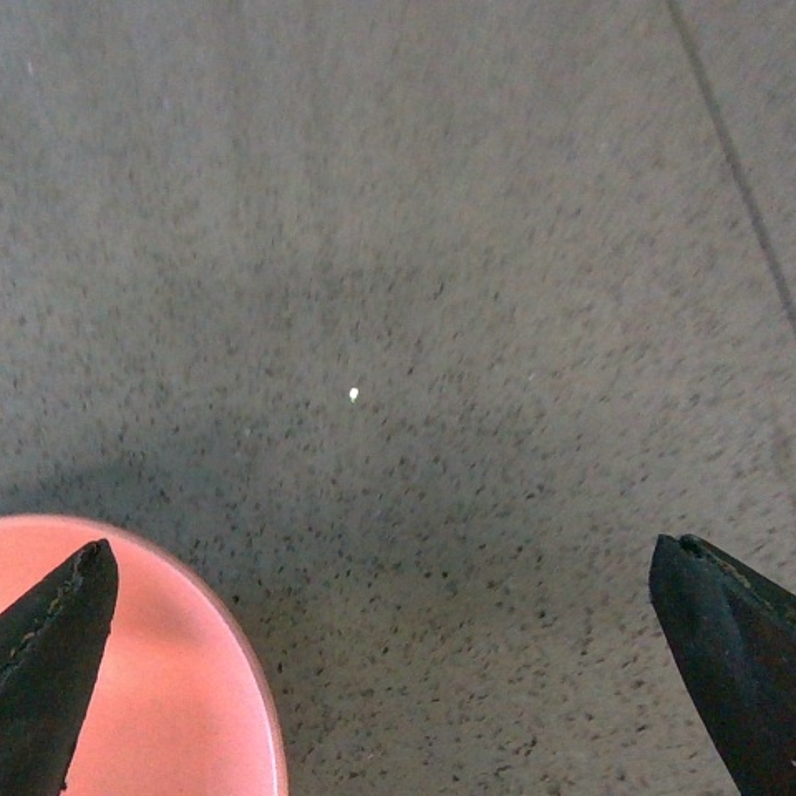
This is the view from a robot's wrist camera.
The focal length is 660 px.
### How far to go forward till I'm level with the plate at (181, 720)? [centimeters]
Roughly 4.6 centimetres ahead of the tips.

### Should the end effector go left or right so it's aligned with the plate at (181, 720)?
That's left.

### How should the TCP move vertically in its camera image, up or down, to point straight at the plate at (181, 720)?
Should be down.

